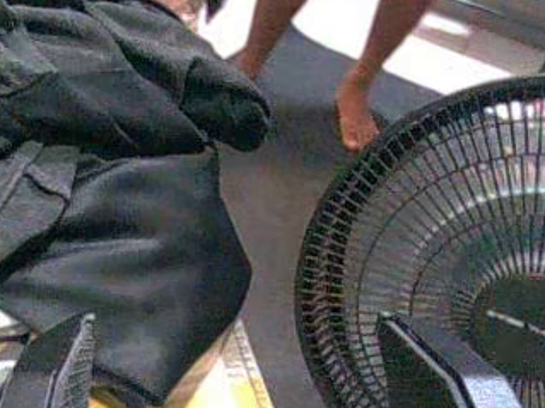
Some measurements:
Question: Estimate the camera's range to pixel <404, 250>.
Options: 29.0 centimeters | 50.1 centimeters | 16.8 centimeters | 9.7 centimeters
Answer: 50.1 centimeters

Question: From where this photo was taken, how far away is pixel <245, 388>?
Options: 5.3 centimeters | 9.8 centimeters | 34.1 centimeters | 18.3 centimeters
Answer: 34.1 centimeters

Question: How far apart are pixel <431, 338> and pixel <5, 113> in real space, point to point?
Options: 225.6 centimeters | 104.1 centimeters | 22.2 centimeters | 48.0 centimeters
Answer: 22.2 centimeters

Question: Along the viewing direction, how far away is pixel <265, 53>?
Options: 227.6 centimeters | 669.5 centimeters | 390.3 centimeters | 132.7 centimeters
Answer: 132.7 centimeters

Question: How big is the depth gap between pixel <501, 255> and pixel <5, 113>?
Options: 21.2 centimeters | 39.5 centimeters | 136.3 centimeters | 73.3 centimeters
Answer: 21.2 centimeters

